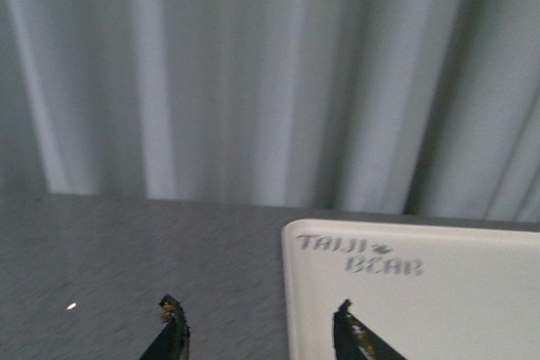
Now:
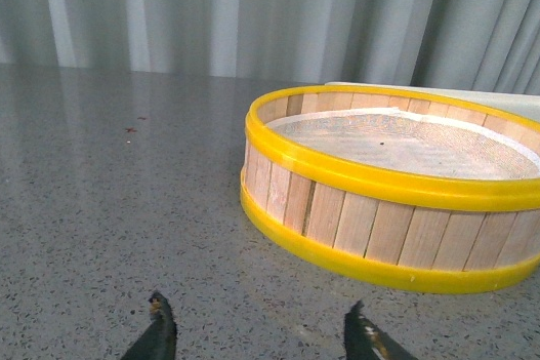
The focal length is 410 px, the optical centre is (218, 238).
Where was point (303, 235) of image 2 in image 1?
out of view
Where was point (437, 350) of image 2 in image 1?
out of view
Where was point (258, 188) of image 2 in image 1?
out of view
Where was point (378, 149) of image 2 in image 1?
out of view
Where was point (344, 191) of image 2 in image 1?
out of view
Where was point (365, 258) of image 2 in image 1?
out of view
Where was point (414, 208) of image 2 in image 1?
out of view
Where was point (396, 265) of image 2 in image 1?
out of view
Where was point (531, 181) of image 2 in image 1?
out of view
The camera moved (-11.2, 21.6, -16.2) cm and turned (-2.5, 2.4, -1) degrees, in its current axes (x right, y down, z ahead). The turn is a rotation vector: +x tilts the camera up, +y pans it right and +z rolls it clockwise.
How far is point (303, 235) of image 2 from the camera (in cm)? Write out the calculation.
In image 1: out of view, so can't triangulate
Depth ≈ 24.7 cm
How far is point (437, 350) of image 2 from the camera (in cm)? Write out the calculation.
In image 1: out of view, so can't triangulate
Depth ≈ 19.3 cm
